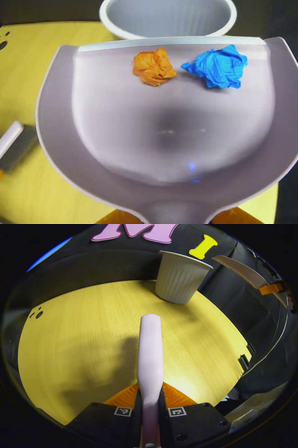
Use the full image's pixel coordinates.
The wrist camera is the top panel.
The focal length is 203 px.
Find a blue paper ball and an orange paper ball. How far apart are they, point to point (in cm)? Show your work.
Blue paper ball: pixel (218, 64), depth ≈ 15.6 cm
Orange paper ball: pixel (154, 66), depth ≈ 16.9 cm
Offset across the image ≈ 5.2 cm
Depth offset = 16.9 − 15.6 = 1.3 cm
Straight-line distance = √(offset across the image² + depth offset²) = √(5.2² + 1.3²) = 5.4 cm
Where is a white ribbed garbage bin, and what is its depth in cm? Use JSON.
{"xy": [167, 10], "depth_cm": 41.9}
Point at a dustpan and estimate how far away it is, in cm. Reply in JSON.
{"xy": [176, 128], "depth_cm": 16.6}
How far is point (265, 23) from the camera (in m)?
0.481
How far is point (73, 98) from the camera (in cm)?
17.0
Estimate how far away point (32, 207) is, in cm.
33.0
